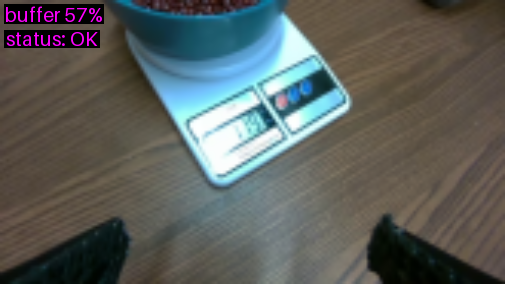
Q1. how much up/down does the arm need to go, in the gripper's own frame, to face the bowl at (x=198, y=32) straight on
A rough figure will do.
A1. up: 0.06 meters

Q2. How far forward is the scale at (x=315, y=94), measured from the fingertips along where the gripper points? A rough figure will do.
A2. 0.16 meters

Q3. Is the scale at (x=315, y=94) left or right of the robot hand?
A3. right

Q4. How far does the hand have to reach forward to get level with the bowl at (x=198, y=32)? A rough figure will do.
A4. 0.10 meters

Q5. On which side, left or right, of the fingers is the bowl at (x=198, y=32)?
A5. left

